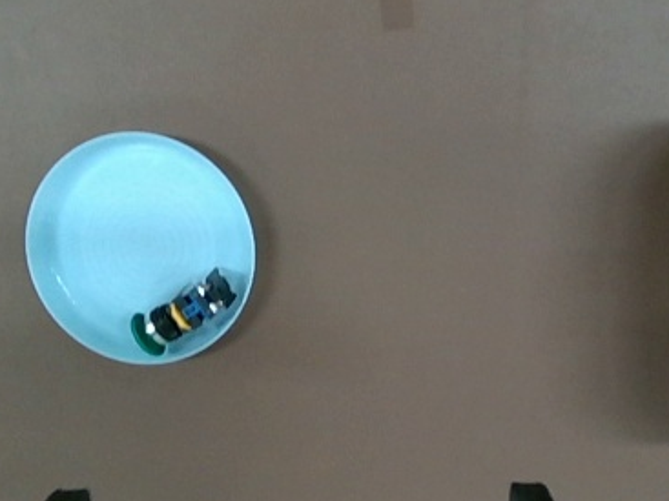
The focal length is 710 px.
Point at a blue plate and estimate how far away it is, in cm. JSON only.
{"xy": [135, 215], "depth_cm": 56.2}
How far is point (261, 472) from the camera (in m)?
0.593
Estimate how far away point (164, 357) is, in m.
0.558
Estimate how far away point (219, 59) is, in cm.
53.8
